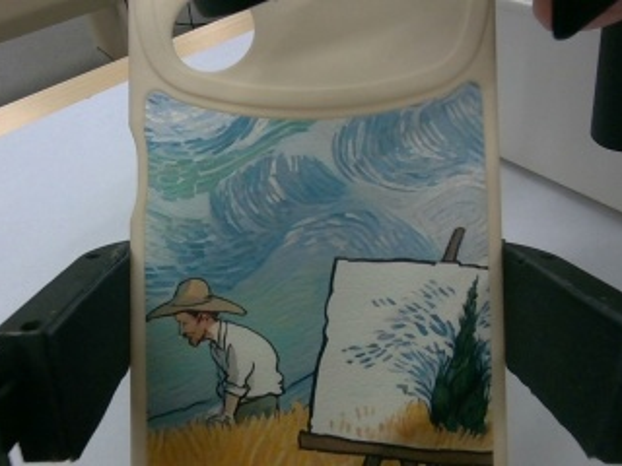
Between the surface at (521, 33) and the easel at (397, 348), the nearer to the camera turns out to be the easel at (397, 348).
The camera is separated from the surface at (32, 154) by 12.3 inches.
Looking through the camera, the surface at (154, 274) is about 3.1 inches away.
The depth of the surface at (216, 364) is 3.0 inches.
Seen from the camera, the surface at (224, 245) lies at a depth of 3.1 inches.
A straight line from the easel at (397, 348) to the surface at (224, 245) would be 1.5 inches long.
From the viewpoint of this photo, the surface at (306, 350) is 3.1 inches away.
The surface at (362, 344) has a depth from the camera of 3.1 inches.
